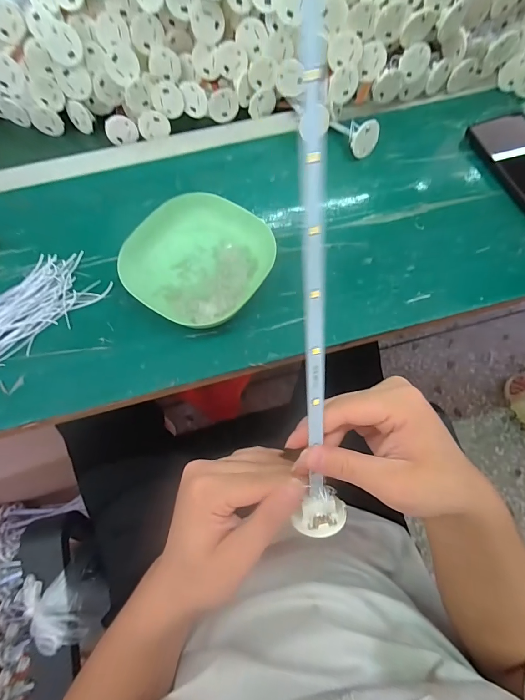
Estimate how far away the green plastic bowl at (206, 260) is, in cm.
36.1
